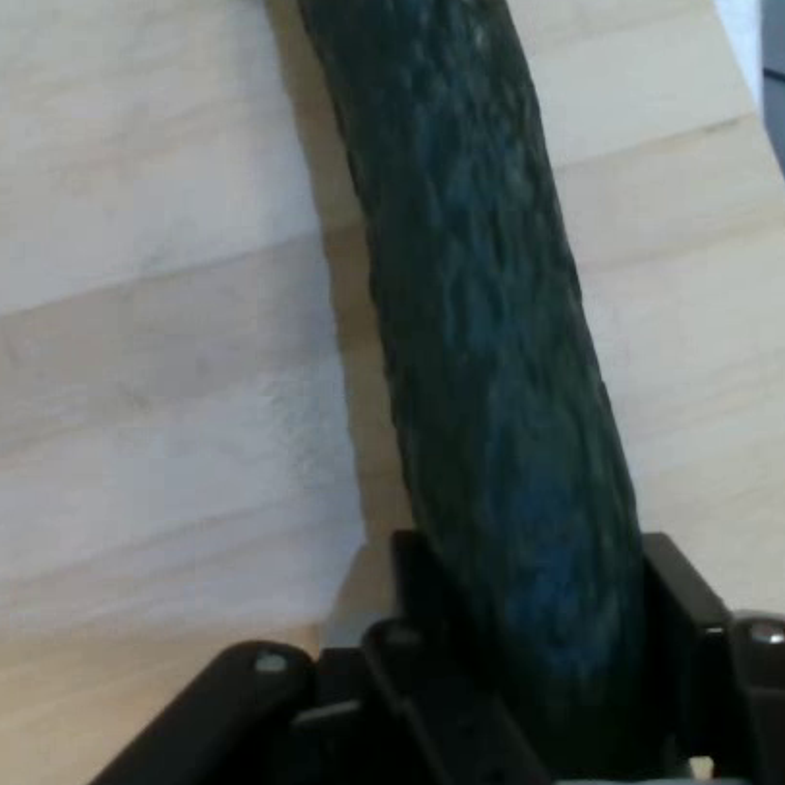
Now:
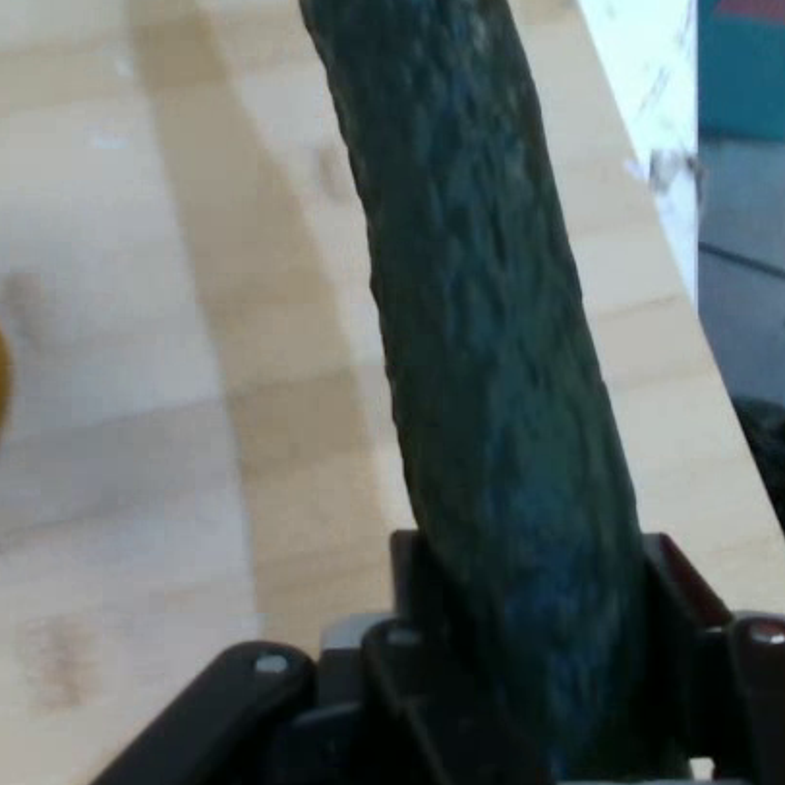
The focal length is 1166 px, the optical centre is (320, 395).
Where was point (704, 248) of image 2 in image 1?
hidden
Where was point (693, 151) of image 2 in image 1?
out of view
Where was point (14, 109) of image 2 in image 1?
out of view
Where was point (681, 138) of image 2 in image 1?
out of view
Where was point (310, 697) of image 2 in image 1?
on the gripper
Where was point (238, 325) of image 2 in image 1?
[113, 188]
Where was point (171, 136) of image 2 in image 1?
out of view
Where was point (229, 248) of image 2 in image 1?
[94, 73]
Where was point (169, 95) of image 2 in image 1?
out of view
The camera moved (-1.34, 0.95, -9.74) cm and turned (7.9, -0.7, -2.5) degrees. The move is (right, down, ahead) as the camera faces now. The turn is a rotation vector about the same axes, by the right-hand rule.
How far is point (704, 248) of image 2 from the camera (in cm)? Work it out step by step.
In image 1: hidden, so can't triangulate
Depth by eye ≈ 96.7 cm
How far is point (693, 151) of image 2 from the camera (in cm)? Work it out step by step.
In image 1: out of view, so can't triangulate
Depth by eye ≈ 38.2 cm
